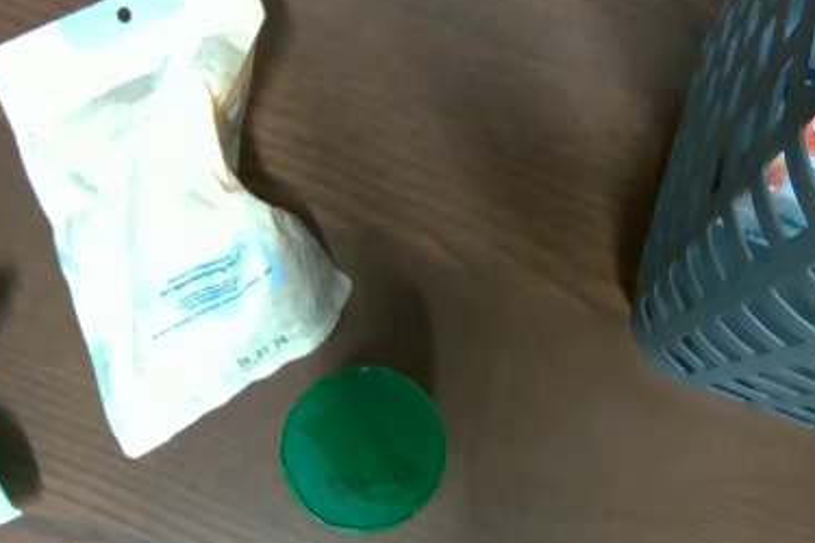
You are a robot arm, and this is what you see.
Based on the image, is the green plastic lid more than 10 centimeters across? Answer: no
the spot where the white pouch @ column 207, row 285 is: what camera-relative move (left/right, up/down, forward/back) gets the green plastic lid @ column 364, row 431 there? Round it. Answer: 8 centimeters to the left, 6 centimeters up and 5 centimeters forward
